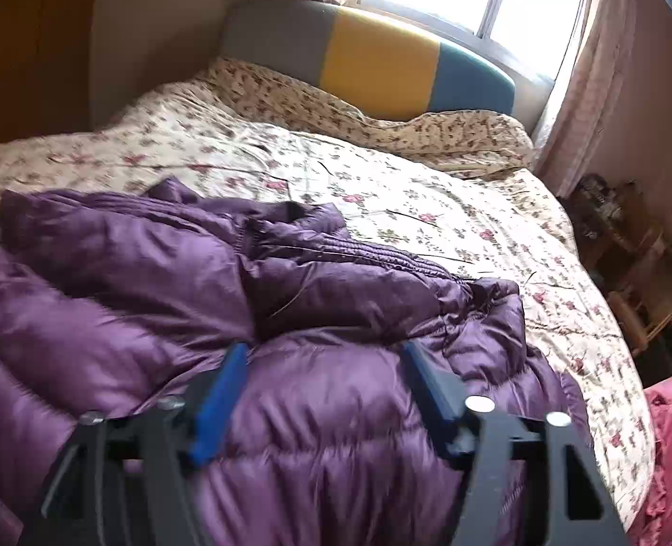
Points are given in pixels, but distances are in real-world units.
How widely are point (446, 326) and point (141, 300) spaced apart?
17.4cm

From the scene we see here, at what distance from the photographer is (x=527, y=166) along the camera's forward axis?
2.894 ft

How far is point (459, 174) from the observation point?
0.888 m

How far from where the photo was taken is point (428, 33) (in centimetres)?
75.1

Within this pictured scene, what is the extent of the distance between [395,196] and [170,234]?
0.984 ft

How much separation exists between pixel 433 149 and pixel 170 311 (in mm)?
996

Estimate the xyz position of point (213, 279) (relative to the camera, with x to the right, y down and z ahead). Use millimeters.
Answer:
(-66, 3, 148)

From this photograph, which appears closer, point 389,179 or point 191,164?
point 191,164

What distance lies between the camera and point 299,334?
0.158m

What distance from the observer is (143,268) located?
4.98 inches

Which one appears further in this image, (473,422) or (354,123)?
(354,123)

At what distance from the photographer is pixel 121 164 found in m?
0.278

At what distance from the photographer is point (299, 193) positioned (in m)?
0.326

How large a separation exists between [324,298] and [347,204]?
0.198 m

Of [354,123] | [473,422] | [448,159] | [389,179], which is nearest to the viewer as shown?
[473,422]

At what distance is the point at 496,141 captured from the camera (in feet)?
2.874

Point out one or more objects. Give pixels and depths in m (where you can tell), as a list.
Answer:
- striped headboard [371,64]: 0.770 m
- cluttered side table [628,240]
- rumpled pillow [371,117]: 0.858 m

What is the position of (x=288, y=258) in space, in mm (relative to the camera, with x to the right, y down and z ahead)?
(-29, -9, 176)
